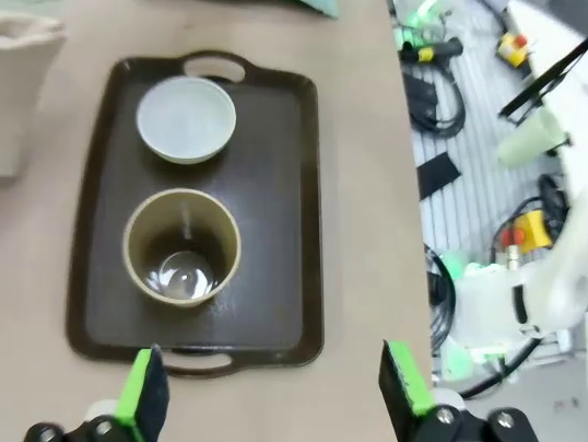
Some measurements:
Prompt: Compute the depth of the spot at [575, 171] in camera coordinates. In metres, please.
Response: The camera is separated from the spot at [575, 171] by 0.891 m.

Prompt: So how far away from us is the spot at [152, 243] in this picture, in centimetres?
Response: From the viewpoint of this photo, the spot at [152, 243] is 39.3 cm away.

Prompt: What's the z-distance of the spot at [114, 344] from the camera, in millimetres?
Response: The z-distance from the camera to the spot at [114, 344] is 389 mm.

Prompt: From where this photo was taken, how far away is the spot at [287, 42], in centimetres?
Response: Relative to the camera, the spot at [287, 42] sits at a depth of 60.0 cm.

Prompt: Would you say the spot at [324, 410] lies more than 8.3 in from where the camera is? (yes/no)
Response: Yes.

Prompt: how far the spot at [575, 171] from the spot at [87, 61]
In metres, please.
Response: From the spot at [575, 171] to the spot at [87, 61] it is 1.140 m.

